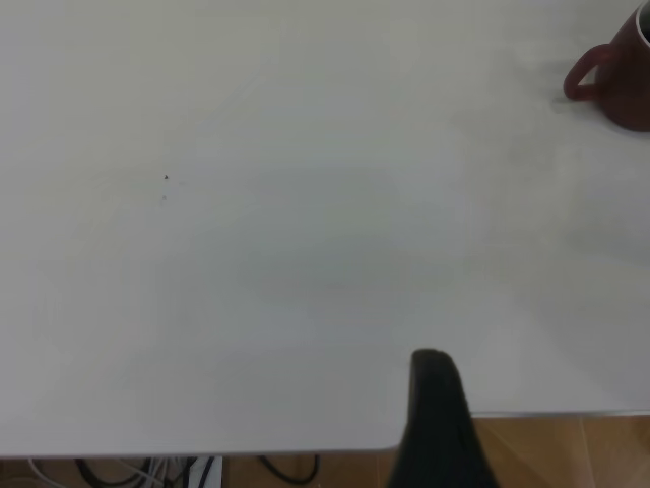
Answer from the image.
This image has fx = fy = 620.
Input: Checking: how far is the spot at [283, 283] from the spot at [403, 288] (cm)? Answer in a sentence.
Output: I'd say 9.7 cm.
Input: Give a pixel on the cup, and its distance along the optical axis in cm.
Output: [621, 76], 52.0 cm
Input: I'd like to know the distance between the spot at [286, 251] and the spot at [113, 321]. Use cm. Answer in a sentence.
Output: I get 14.7 cm.
